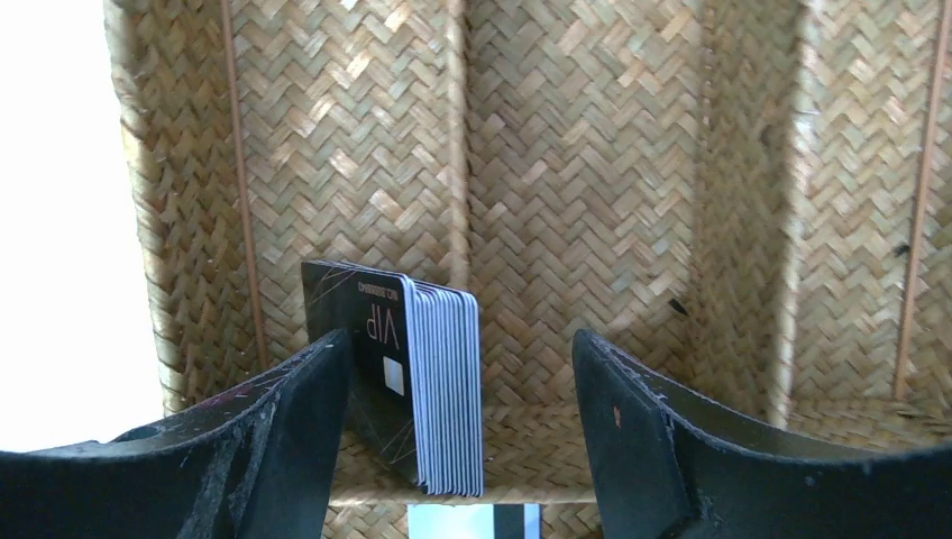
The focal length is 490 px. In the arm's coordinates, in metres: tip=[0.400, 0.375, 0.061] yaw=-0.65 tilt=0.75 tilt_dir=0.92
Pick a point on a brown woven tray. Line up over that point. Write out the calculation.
Brown woven tray: pixel (561, 168)
Where the gripper would land: (463, 339)
Gap right in the picture ~ 0.035 m
Gap up in the picture ~ 0.054 m
Picture right, in the arm's axes = (cos(yaw), sin(yaw)) = (cos(-0.65), sin(-0.65)) = (0.796, -0.605)
Picture up, in the arm's axes = (-sin(yaw), cos(yaw)) = (0.605, 0.796)
Move = gap right * picture right + gap up * picture up = 0.035 * (0.796, -0.605) + 0.054 * (0.605, 0.796) = (0.061, 0.022) m
New position = tip + move = (0.400, 0.375) + (0.061, 0.022) = (0.461, 0.397) m
Distance to move = sqrt(0.061**2 + 0.022**2) = 0.065 m
Lined up already (within 0.02 m)? 0.065 >= 0.02, so no
